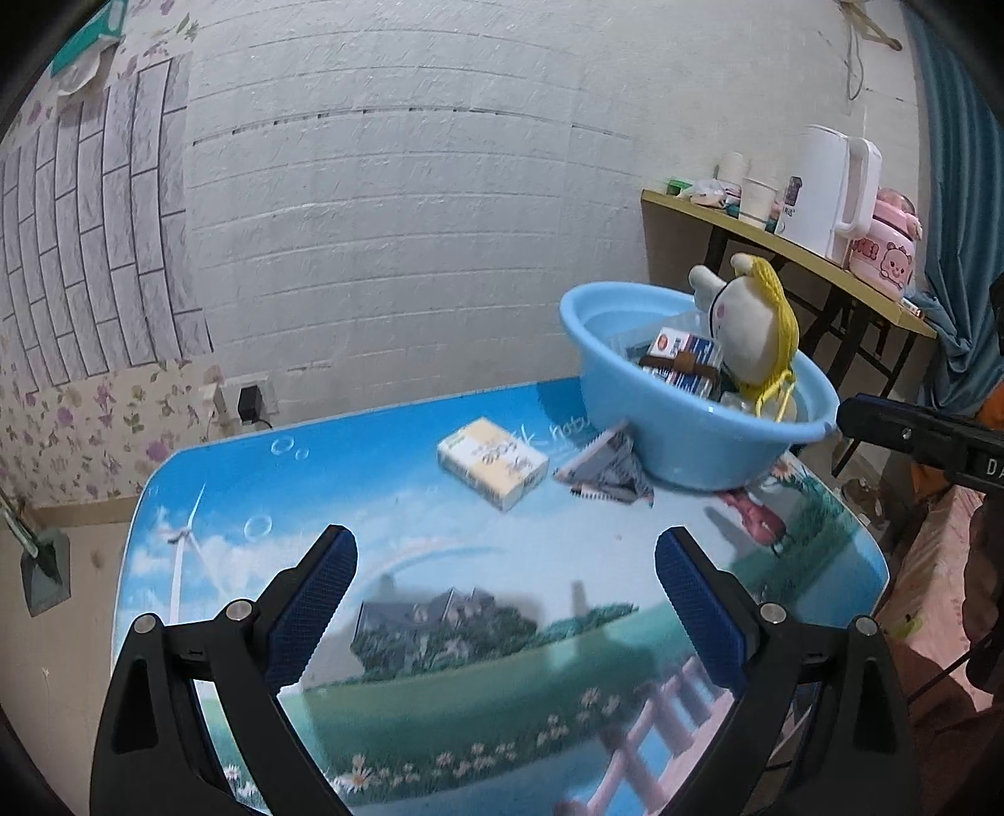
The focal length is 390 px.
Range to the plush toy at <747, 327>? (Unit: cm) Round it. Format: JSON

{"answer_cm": 21}

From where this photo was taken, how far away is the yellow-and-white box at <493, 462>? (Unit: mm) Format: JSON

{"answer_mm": 248}

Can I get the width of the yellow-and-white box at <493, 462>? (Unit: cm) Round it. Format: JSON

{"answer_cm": 7}

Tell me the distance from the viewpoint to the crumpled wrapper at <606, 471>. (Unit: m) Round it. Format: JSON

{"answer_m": 0.25}

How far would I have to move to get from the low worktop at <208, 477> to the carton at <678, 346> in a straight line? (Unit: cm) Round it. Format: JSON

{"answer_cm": 37}

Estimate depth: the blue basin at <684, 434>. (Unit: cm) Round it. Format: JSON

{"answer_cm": 22}

